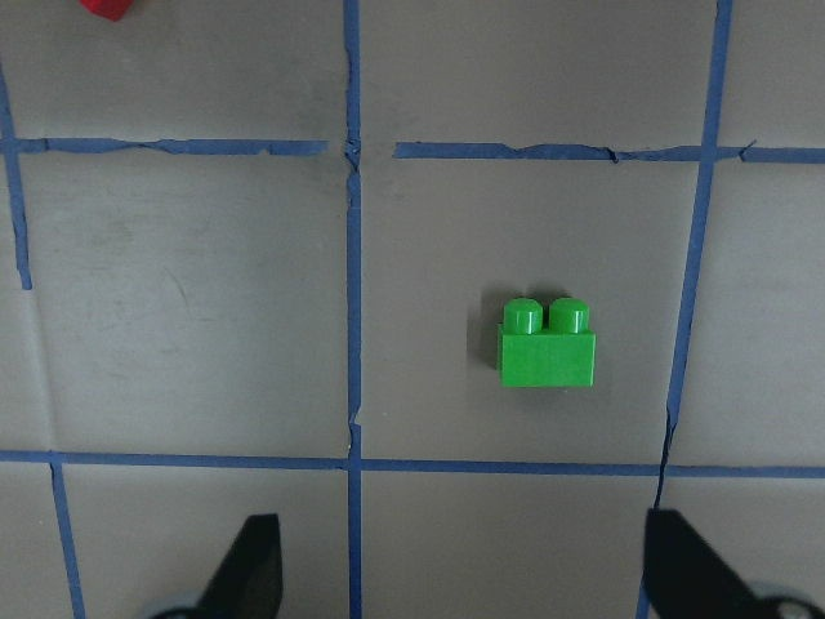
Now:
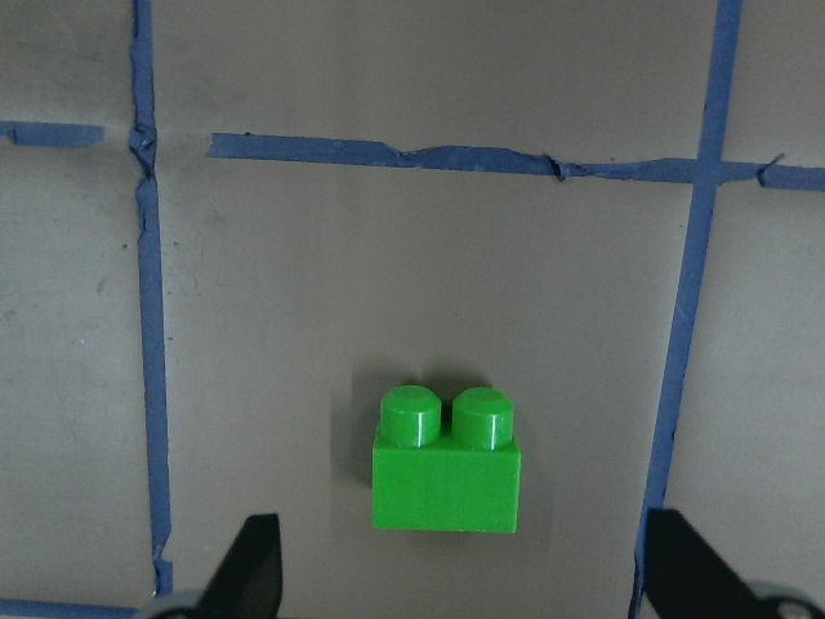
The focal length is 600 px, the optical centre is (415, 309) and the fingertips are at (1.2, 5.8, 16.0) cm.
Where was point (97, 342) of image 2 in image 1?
[317, 279]
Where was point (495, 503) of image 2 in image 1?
[579, 367]
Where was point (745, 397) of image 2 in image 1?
[736, 298]
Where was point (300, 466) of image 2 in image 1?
[447, 355]
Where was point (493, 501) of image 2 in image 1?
[578, 365]
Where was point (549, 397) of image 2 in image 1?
[609, 302]
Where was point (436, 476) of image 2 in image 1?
[542, 351]
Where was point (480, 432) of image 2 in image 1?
[569, 322]
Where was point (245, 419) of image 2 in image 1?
[411, 326]
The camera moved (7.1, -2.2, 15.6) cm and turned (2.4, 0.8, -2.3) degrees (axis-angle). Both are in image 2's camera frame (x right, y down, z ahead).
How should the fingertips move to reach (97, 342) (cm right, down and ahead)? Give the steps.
Match in image 1: (317, 279)
Lens distortion: small
With the camera's turn undone = (317, 279) rotated by (-2.4, -0.8, 2.3) degrees = (309, 300)
Parallax in x = 309 - 97 = 212 px
Pixels from centre = 309 - 415 = -106 px
Depth = (focal length · move right - pixels from centre · move ahead) / parallax = (600 · 7.1 - (-106) · 15.6) / 212 = (4260 - (-1653.6)) / 212 = 5913.6 / 212 = 27.9 cm
Right of the camera = (x - centre x) · depth / focal length = (97 - 415) · 27.9 / 600 = -14.8 cm
Down from the camera = (y - centre y) · depth / focal length = (342 - 309) · 27.9 / 600 = 1.5 cm
Offset = (right, down, depth) - fingertips = (-14.8, 1.5, 27.9) - (1.2, 5.8, 16.0) = (-16.0, -4.3, 11.9) cm
Between the fingers? no
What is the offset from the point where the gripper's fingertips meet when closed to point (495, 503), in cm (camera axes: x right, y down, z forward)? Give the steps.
Match in image 1: (579, 367)
Lens distortion: small
With the camera's turn undone = (579, 367) rotated by (-2.4, -0.8, 2.3) degrees = (568, 399)
Parallax in y = 399 - 503 = -104 px
Pixels from centre = 399 - 309 = 90 px
Depth = (focal length · move down - pixels from centre · move ahead) / parallax = (600 · (-2.2) - 90 · 15.6) / (-104) = (-1320 - 1404) / (-104) = -2724 / (-104) = 26.2 cm
Right of the camera = (x - centre x) · depth / focal length = (495 - 415) · 26.2 / 600 = 3.5 cm
Down from the camera = (y - centre y) · depth / focal length = (503 - 309) · 26.2 / 600 = 8.5 cm
Offset = (right, down, depth) - fingertips = (3.5, 8.5, 26.2) - (1.2, 5.8, 16.0) = (2.3, 2.7, 10.2) cm
Between the fingers? no
